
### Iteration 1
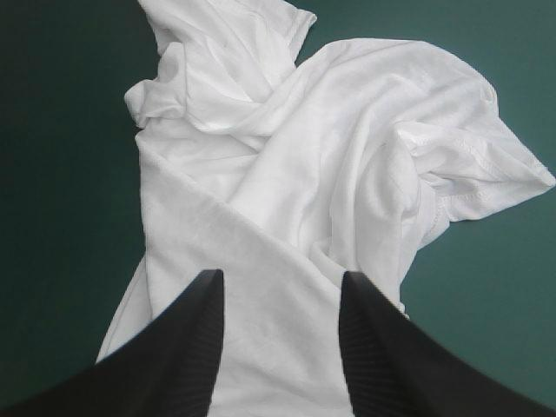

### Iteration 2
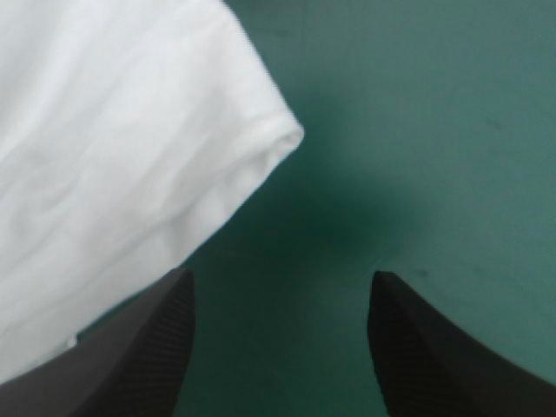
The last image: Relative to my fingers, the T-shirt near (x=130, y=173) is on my left.

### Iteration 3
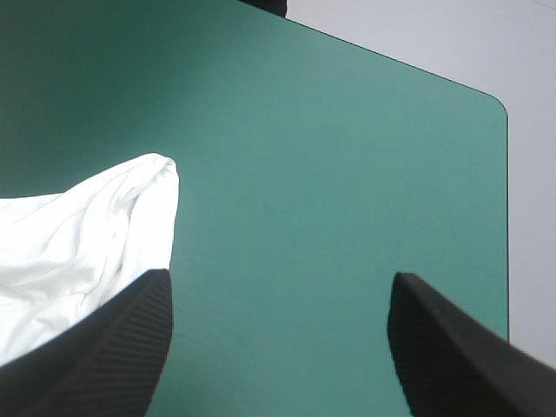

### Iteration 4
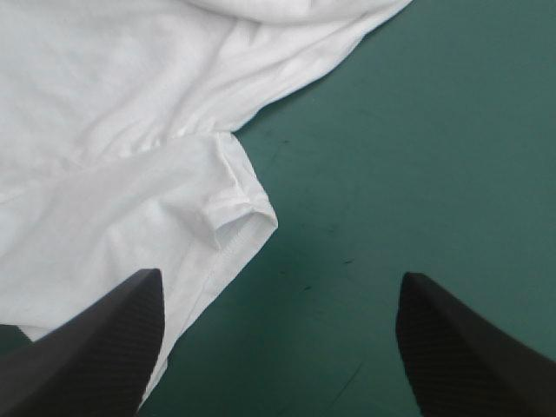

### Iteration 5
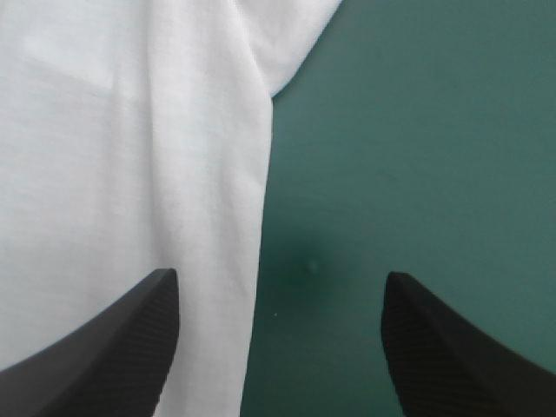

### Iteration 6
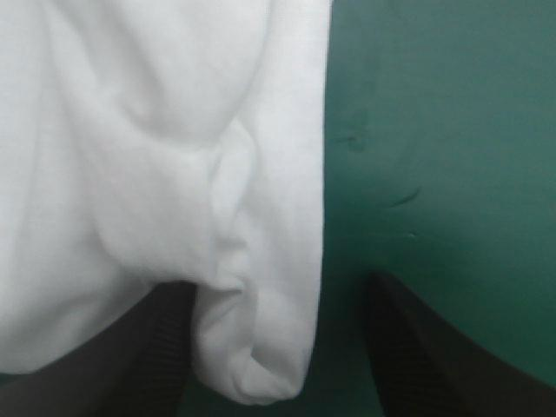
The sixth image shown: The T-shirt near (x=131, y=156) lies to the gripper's left.
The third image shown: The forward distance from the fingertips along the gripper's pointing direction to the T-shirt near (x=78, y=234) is 26.2 centimetres.
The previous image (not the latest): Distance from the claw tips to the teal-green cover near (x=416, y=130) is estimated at 10.5 centimetres.
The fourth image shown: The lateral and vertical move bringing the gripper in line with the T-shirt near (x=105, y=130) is 11.3 centimetres to the left and 1.0 centimetres up.
